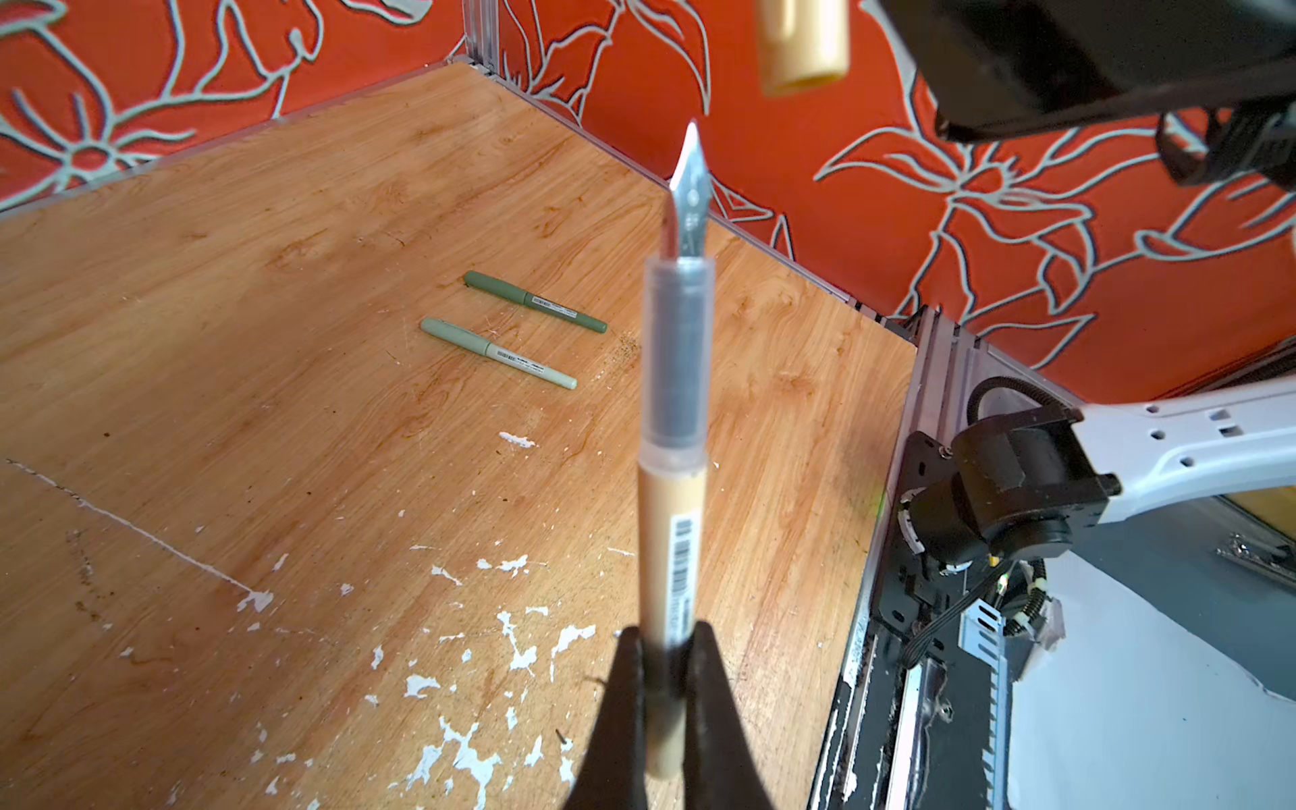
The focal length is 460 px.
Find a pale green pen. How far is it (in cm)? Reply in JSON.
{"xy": [443, 330], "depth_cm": 39.0}
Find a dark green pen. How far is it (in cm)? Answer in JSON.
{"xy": [474, 279], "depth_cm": 42.8}
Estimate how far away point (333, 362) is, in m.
0.358
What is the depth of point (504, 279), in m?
0.446
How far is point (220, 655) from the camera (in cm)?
25.4
